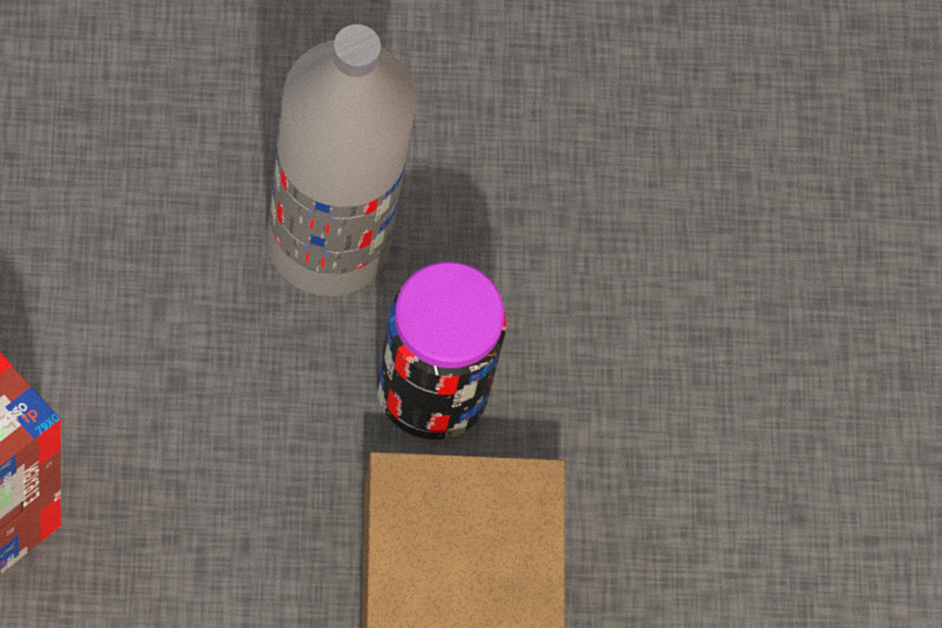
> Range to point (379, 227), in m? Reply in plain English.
The distance between the lens and point (379, 227) is 2.8 metres.
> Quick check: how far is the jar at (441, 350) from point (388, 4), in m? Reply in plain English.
As the crow flies, the jar at (441, 350) to point (388, 4) is 0.4 metres.
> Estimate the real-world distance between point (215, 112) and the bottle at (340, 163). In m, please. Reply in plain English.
Taking depth into account, point (215, 112) and the bottle at (340, 163) are 0.3 metres apart.
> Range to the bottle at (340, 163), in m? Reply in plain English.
The scene depth at the bottle at (340, 163) is 2.7 metres.
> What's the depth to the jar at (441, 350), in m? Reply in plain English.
Seen from the camera, the jar at (441, 350) lies at a depth of 2.7 metres.
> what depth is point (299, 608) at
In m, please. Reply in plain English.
Point (299, 608) lies at roughly 2.8 metres from the camera.
